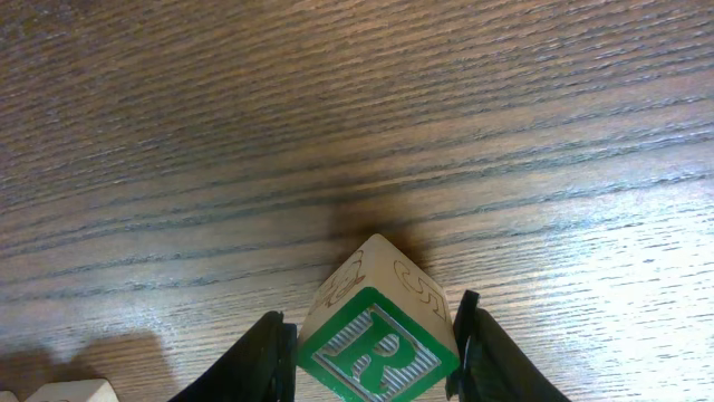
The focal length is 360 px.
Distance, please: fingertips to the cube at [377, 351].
0.5 inches.
